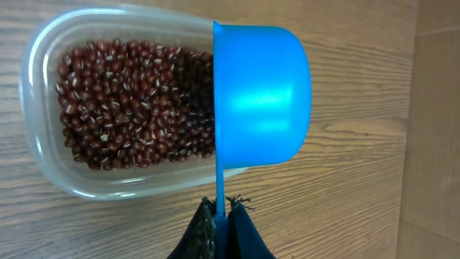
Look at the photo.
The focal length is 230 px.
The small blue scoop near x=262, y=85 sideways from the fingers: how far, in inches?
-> right: 0.6 inches
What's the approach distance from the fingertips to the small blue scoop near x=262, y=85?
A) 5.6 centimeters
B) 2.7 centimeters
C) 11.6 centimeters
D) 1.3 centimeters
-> B) 2.7 centimeters
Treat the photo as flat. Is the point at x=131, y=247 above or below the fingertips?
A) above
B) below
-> B) below
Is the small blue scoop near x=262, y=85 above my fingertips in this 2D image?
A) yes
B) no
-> A) yes
